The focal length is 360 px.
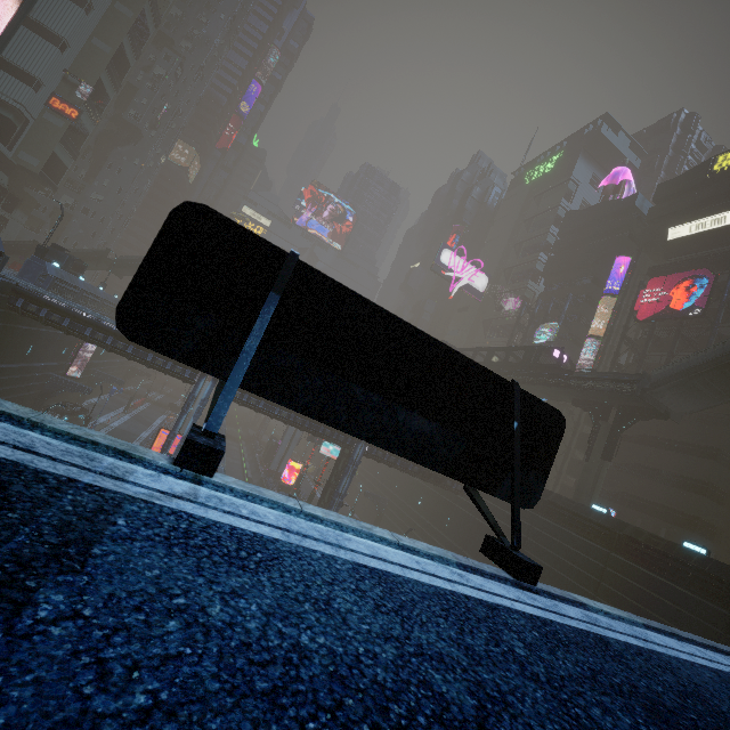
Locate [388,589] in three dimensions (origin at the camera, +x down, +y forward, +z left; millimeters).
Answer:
(1781, 2900, -186)

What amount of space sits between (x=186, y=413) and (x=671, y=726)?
28.7 metres

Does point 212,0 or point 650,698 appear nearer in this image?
point 650,698

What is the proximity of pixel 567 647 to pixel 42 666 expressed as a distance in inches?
158

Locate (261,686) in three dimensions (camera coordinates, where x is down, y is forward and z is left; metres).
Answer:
(1.30, 1.48, 0.42)

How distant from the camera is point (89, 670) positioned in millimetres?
1235

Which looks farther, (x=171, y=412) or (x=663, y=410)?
(x=171, y=412)

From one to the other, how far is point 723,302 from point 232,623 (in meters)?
45.5

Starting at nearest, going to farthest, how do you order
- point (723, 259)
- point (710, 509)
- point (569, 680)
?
1. point (569, 680)
2. point (710, 509)
3. point (723, 259)

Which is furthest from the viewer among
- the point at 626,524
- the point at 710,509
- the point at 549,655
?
the point at 710,509

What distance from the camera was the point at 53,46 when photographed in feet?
144

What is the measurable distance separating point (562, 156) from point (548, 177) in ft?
14.7

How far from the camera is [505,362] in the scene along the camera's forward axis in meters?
40.8

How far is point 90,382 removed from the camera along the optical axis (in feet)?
149

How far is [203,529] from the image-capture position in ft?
8.27

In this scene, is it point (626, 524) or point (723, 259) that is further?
point (723, 259)

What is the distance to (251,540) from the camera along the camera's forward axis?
2.69 metres

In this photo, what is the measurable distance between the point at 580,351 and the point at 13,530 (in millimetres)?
56771

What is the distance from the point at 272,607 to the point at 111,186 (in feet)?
269

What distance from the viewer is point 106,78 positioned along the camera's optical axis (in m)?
50.3

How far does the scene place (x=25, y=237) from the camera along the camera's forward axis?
60625 millimetres

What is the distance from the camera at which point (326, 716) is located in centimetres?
147

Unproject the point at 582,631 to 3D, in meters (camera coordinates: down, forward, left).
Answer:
(2.96, 4.05, -2.41)
